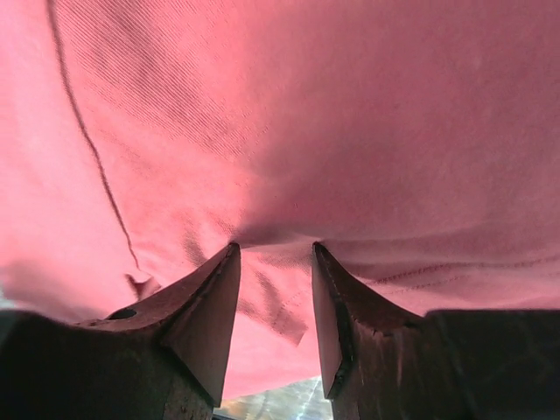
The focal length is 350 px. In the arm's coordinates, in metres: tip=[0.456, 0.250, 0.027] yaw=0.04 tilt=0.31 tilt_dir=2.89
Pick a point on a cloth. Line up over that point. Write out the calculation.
Cloth: pixel (386, 130)
Where the gripper would land: (275, 249)
Error right in the image ≈ 0.036 m
Error up in the image ≈ 0.063 m
Image right, in the arm's axes = (cos(yaw), sin(yaw)) = (cos(0.04), sin(0.04)) = (0.999, 0.040)
Image up, in the arm's axes = (-sin(yaw), cos(yaw)) = (-0.040, 0.999)
Move = error right * image right + error up * image up = 0.036 * (0.999, 0.040) + 0.063 * (-0.040, 0.999) = (0.033, 0.064) m
New position = tip + move = (0.456, 0.250) + (0.033, 0.064) = (0.489, 0.314) m
Length of the move = sqrt(0.033^2 + 0.064^2) = 0.072 m
Lined up before the move (within 0.02 m)? 0.072 >= 0.02, so no
